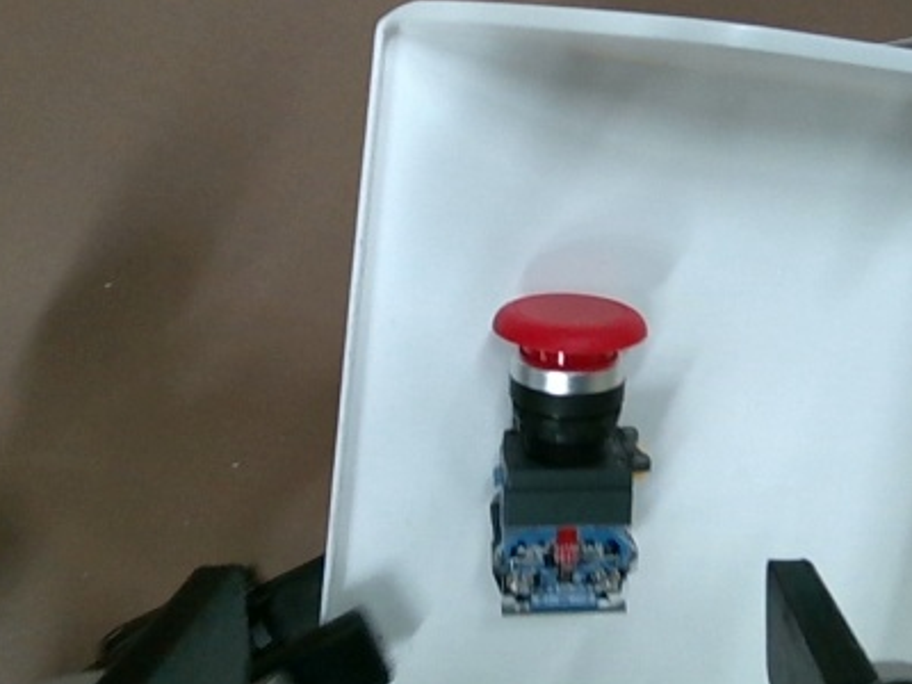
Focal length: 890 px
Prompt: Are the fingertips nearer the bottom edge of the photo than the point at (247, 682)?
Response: No.

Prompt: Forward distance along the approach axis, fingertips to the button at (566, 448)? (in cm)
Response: 6.5 centimeters.

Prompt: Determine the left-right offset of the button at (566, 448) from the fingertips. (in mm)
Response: Right: 12 millimeters.

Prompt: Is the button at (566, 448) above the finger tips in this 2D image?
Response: Yes.

